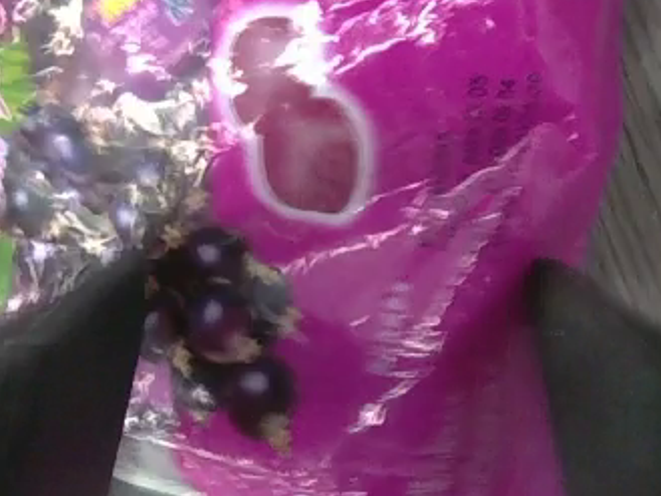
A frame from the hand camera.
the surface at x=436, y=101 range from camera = 115 mm
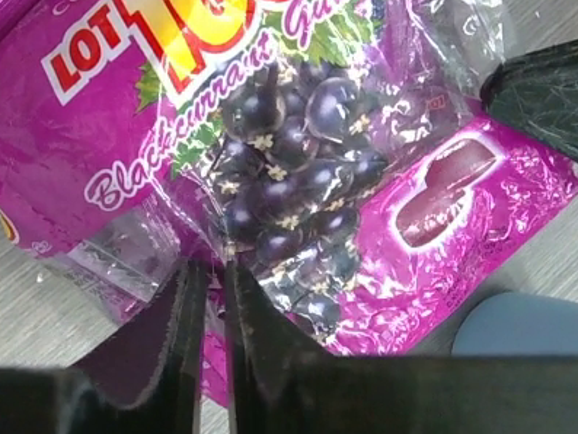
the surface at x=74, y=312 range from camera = 198 mm
